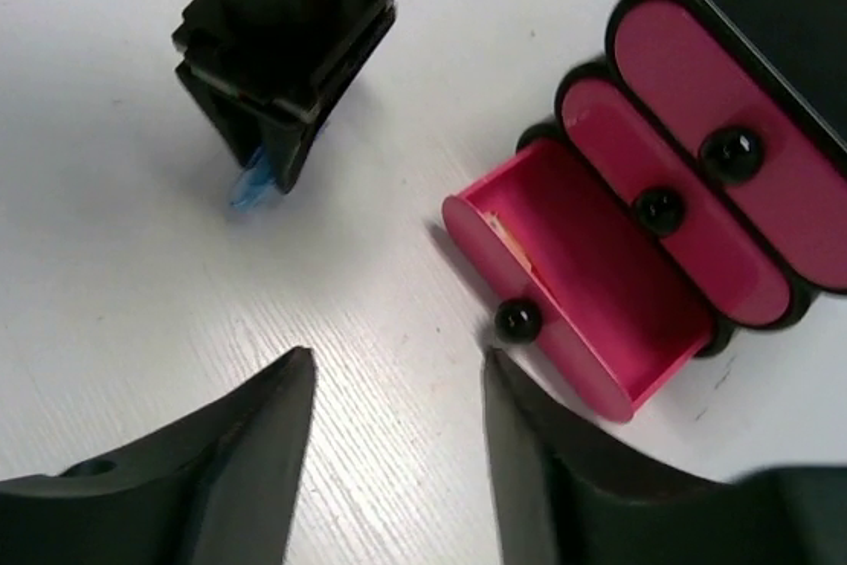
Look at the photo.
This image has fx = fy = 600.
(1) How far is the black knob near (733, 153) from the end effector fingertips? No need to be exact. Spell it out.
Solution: two hundred twenty-five millimetres
